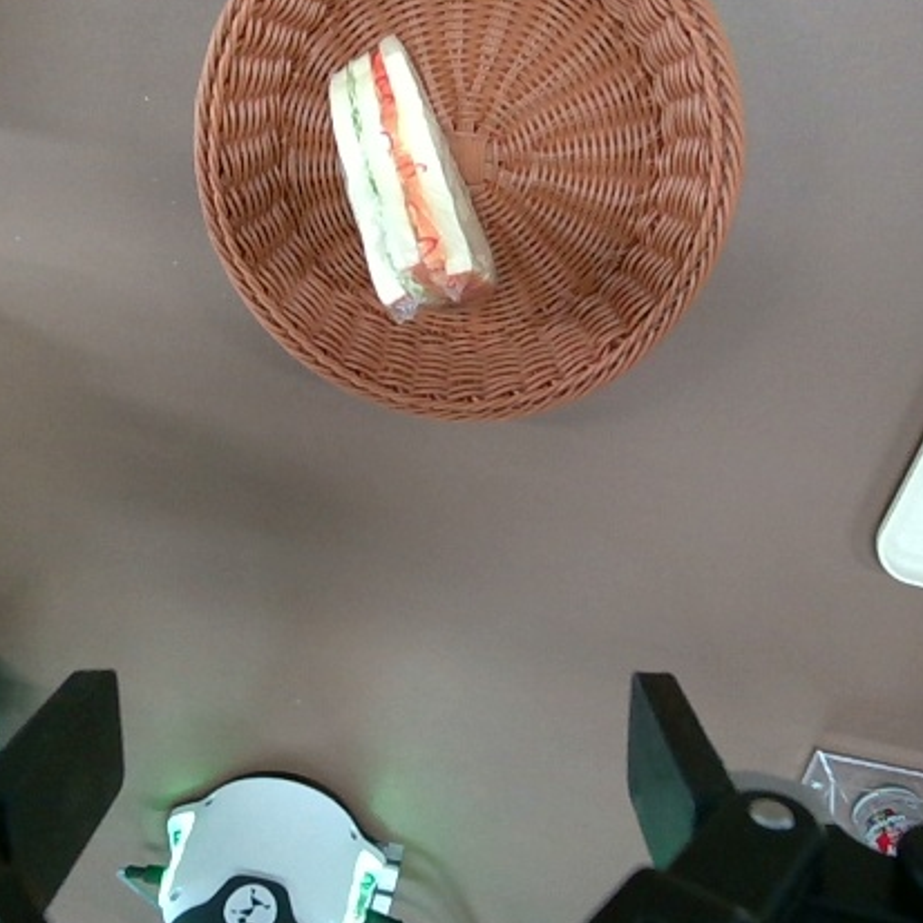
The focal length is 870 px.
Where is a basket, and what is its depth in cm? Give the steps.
Location: (562, 36)
Edge pixels: (195, 139), (743, 139)
Size in the image = 743 - 195 = 548 px
Physical size: about 28.9 cm
Depth = focal length * physical size / size in the image = 870 * 28.9 / 548 = 45.9 cm
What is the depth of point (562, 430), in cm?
57.6
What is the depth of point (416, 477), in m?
0.599
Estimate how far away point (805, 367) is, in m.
0.546
